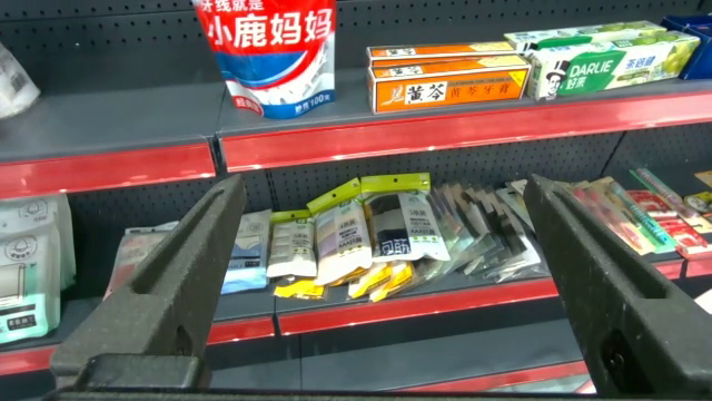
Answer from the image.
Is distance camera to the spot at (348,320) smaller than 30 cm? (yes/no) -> no
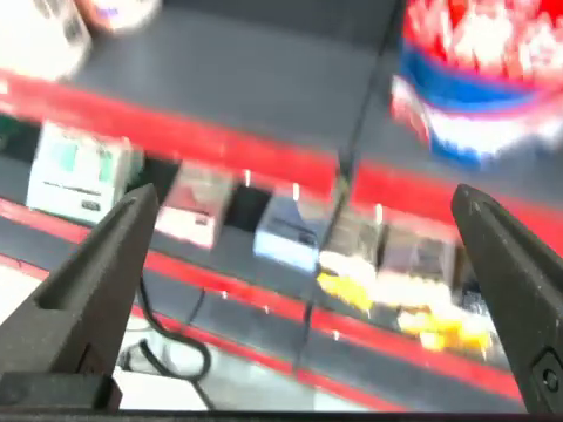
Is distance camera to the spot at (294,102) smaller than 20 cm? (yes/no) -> no
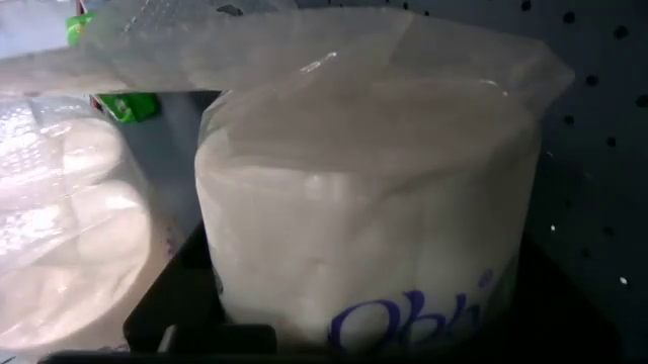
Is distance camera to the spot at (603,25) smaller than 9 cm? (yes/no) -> no
